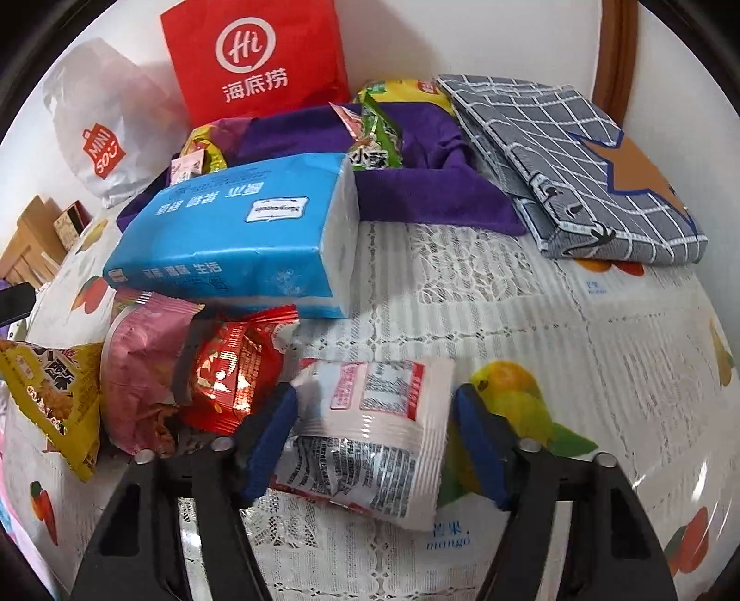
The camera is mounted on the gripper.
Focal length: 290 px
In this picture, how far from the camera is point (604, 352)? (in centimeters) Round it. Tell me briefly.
The z-distance from the camera to point (604, 352) is 12 centimeters.

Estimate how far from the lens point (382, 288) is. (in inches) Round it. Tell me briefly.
Relative to the camera, point (382, 288) sits at a depth of 6 inches.

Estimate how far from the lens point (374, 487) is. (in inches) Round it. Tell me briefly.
Along the camera's viewing axis, point (374, 487) is 3 inches out.

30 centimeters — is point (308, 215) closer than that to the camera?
yes

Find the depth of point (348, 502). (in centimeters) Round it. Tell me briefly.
The estimated depth of point (348, 502) from the camera is 8 centimeters.

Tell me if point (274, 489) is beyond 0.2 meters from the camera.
no

